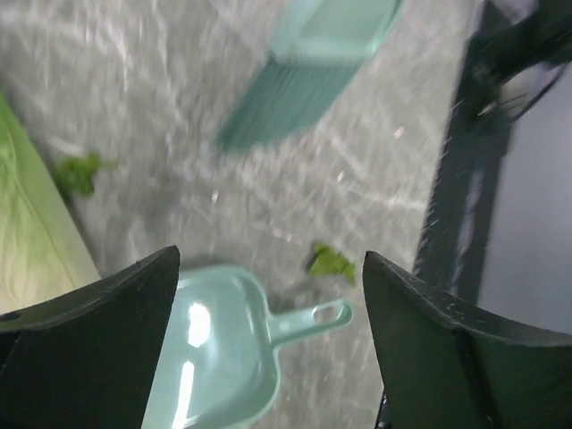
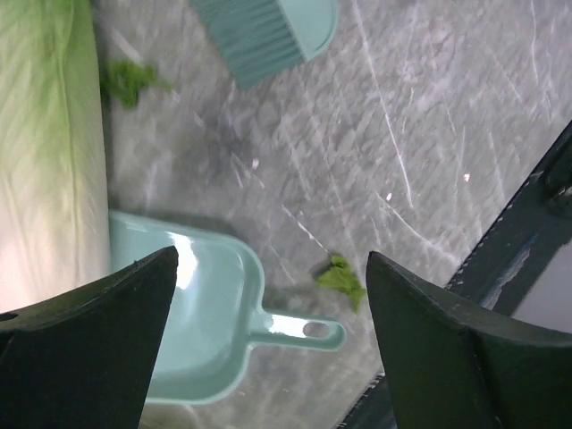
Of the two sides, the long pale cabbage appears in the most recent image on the left.
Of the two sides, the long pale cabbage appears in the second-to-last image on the left.
